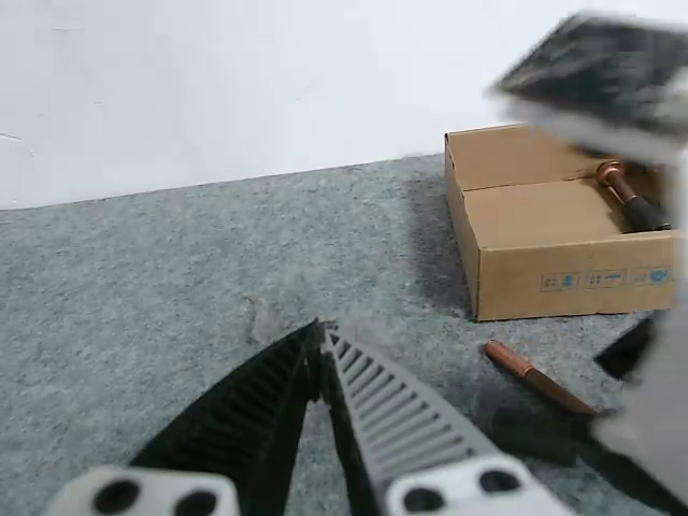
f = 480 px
For this photo, is the spot at pixel <410, 66> or the cardboard box seen at <559, 242> closer to the camera? Reply in plain English.
The cardboard box seen at <559, 242>, it seems.
From where this photo was taken, how far away is the spot at pixel <53, 261>? Reply in plain English.
The depth is 0.409 m.
Pick the nearer of the spot at pixel <613, 24> and the spot at pixel <209, 206>. Reply in plain English.
Going with the spot at pixel <613, 24>.
The spot at pixel <199, 130> is how far from the camera? Reply in plain English.
I'd say 0.456 m.
Which sits further from the lens, the spot at pixel <453, 26> or the spot at pixel <26, 168>? Reply in plain English.
The farther one is the spot at pixel <26, 168>.
How much is the distance from the spot at pixel <613, 24> to the cardboard box seen at <559, 242>? Reply in plain English.
Around 0.157 m.
